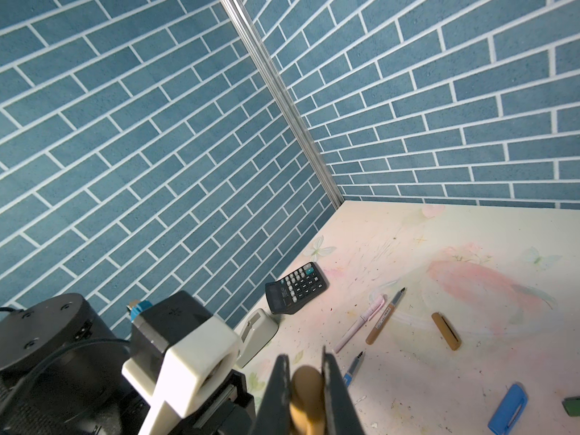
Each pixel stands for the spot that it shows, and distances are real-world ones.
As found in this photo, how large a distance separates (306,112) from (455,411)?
700mm

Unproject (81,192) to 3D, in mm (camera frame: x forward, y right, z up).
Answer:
(529, -426, 46)

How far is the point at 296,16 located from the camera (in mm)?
560

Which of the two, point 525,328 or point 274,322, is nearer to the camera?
point 525,328

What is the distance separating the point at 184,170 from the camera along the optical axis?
628mm

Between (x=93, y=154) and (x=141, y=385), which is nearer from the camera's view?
(x=141, y=385)

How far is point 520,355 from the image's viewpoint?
0.293m

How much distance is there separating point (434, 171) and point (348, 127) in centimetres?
23.9

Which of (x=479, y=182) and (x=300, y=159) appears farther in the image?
(x=300, y=159)

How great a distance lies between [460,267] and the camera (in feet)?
1.404

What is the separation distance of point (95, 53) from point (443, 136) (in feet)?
2.356

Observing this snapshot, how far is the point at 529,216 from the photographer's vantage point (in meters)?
0.423

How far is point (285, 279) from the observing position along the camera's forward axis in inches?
25.86

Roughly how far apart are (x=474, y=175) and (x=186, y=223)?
66.7cm

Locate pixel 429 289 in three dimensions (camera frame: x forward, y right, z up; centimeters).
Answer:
(43.1, 25.8, -12.3)

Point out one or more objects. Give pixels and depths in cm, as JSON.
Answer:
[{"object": "pink pen", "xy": [358, 324], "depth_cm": 45.4}, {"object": "blue pen", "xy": [353, 367], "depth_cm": 39.9}, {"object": "loose gold cap", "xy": [446, 331], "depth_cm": 35.4}]

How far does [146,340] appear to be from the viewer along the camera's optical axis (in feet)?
0.374

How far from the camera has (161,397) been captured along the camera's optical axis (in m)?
0.113
